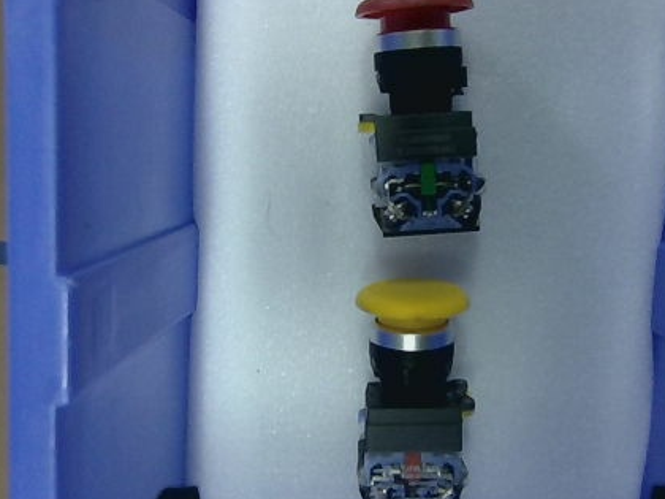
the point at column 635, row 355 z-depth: 10.5 inches
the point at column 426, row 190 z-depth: 9.3 inches
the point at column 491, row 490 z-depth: 10.9 inches
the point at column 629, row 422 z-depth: 10.6 inches
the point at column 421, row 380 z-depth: 9.6 inches
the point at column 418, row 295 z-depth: 9.8 inches
